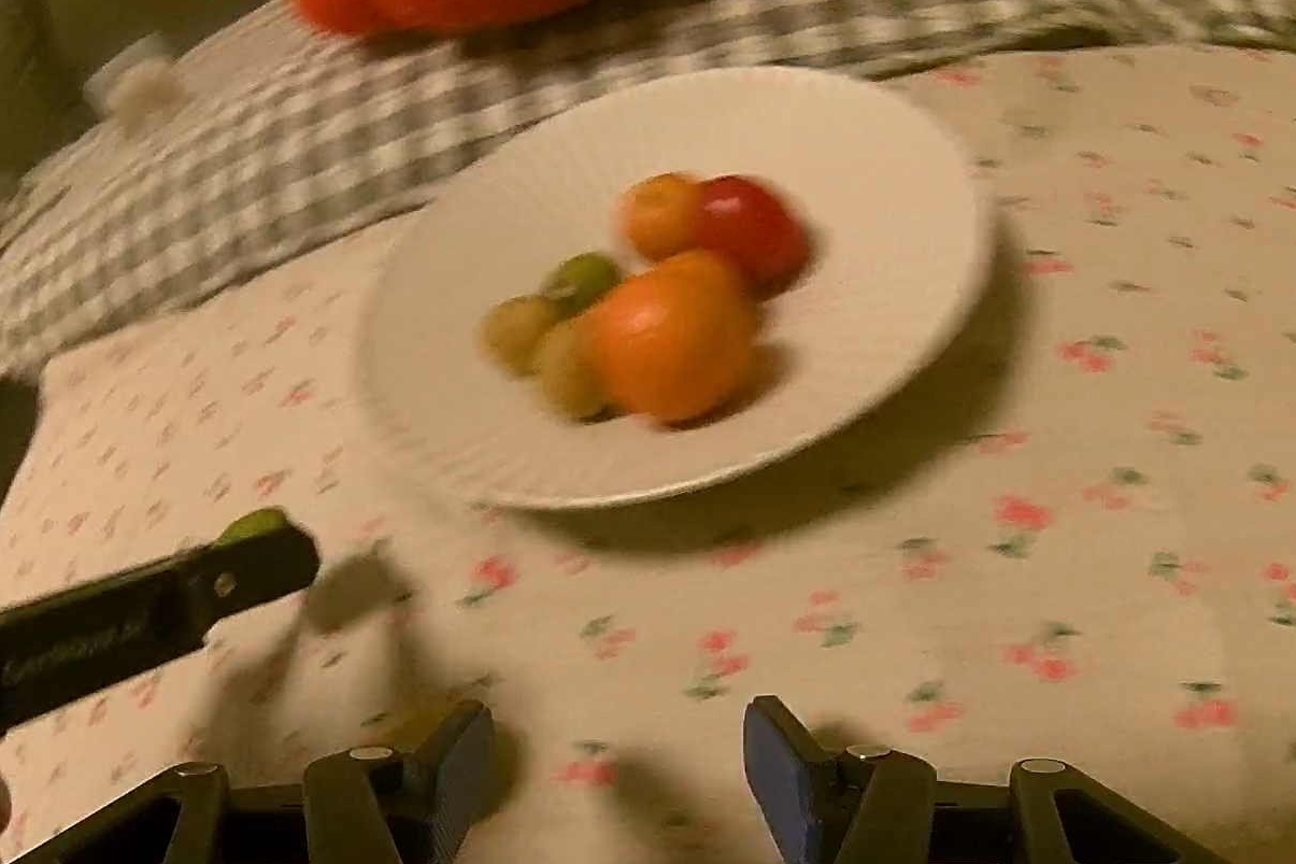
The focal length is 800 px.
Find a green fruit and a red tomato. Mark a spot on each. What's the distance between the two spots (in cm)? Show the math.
Green fruit: at (513, 326), depth ≈ 24.5 cm
Red tomato: at (746, 225), depth ≈ 23.3 cm
Gap in the image plane ≈ 7.8 cm
Depth gap = 24.5 − 23.3 = 1.2 cm
Distance = √(gap in the image plane² + depth gap²) = √(7.8² + 1.2²) = 7.9 cm
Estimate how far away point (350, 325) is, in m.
0.34
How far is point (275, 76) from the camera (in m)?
0.42
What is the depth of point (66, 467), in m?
0.39
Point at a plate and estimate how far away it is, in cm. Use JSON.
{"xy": [889, 200], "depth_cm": 23.1}
